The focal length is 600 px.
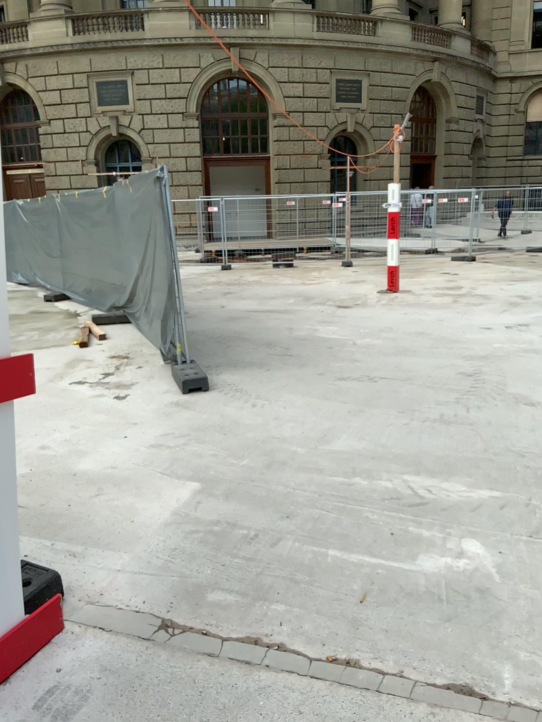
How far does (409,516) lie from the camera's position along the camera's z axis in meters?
3.22

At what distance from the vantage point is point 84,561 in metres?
2.88

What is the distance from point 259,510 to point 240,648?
3.61 ft

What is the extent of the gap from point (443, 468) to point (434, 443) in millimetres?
423

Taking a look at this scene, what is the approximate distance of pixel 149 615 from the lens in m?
2.46

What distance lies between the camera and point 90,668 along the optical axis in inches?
84.1

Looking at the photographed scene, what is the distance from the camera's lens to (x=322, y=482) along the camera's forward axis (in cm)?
364

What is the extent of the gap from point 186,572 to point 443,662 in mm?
1180

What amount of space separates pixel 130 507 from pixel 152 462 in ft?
2.02

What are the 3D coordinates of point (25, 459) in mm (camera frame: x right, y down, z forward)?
(-1654, 677, 4027)

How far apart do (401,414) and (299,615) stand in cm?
256

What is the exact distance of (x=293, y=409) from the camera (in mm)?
4926

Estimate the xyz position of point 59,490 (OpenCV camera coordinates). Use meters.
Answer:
(-1.27, 0.79, 3.59)

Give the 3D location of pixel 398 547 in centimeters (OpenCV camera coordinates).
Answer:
(61, 92, 293)

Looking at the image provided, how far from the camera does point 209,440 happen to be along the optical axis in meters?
4.33

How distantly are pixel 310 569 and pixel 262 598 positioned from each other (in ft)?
0.98

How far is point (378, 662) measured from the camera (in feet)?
7.15

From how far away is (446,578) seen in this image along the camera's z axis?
8.79ft
